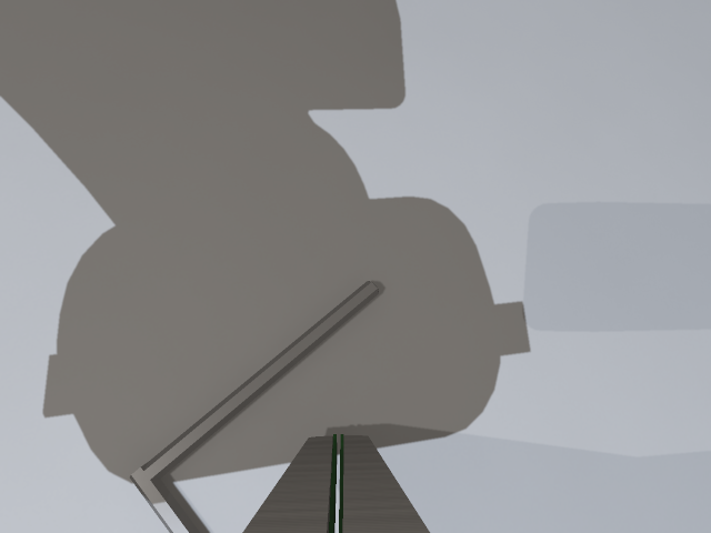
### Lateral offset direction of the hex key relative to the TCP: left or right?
left

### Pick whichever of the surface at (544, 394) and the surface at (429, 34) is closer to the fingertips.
the surface at (544, 394)

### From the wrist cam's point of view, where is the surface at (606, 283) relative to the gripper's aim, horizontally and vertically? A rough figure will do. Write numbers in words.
three inches to the right, then one inch up

